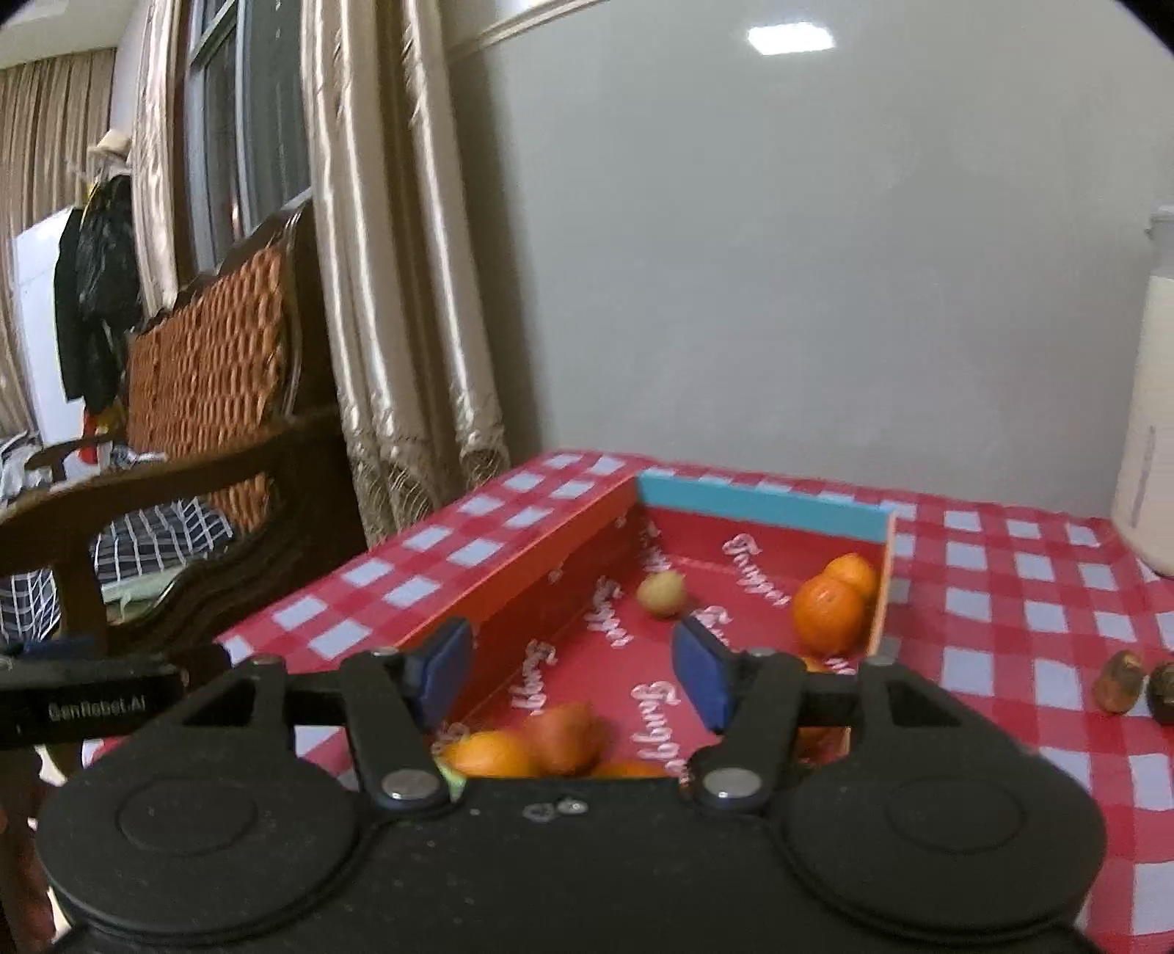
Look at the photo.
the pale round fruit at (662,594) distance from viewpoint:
29 centimeters.
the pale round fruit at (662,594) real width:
3 centimeters.
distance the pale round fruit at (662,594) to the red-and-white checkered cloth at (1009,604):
22 centimeters.
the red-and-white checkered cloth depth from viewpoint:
25 centimeters.
